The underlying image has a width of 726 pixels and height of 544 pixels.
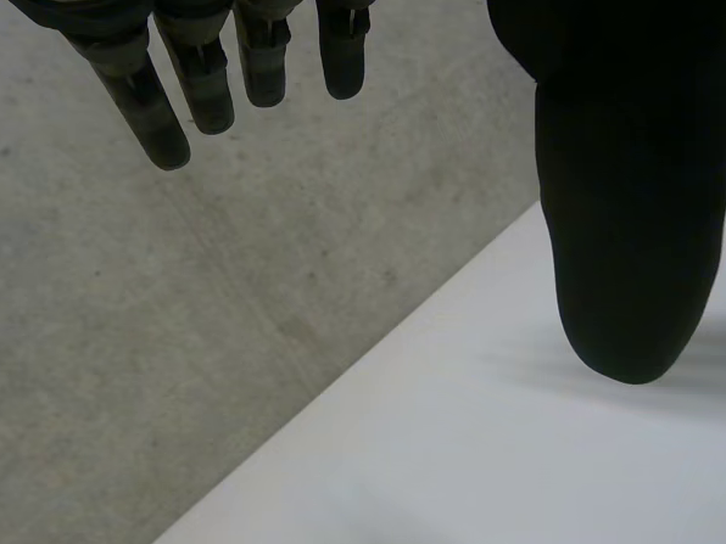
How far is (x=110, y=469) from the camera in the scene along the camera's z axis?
23.19 inches

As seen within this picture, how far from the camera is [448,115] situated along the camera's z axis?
87.2cm

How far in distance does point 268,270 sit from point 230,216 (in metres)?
0.095

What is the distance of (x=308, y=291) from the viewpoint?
728 mm

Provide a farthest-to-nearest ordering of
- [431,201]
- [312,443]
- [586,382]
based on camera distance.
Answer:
[431,201] > [312,443] > [586,382]

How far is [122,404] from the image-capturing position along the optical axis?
60.0 cm

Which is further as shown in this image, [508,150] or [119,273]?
[508,150]

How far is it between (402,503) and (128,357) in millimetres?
388

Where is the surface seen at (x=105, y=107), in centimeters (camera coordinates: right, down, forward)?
(-33.0, -21.1, 61.1)

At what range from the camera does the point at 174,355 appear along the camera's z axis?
2.077 feet

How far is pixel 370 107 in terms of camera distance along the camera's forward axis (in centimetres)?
79.5

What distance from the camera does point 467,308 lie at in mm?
729

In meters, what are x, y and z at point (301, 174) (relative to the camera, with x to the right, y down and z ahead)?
(-0.094, -0.149, 0.732)

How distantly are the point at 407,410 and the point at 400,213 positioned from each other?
355mm

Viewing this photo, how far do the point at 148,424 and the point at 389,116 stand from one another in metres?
0.597

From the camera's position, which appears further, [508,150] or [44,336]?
[508,150]

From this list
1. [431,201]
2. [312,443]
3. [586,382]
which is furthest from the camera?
[431,201]

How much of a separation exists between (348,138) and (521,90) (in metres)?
0.420

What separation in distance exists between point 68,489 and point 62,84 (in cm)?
49.8

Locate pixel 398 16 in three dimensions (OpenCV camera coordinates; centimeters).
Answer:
(6.2, -44.1, 82.8)

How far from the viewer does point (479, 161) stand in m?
0.903

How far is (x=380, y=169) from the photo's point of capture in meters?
0.799

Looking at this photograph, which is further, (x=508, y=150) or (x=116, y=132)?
(x=508, y=150)
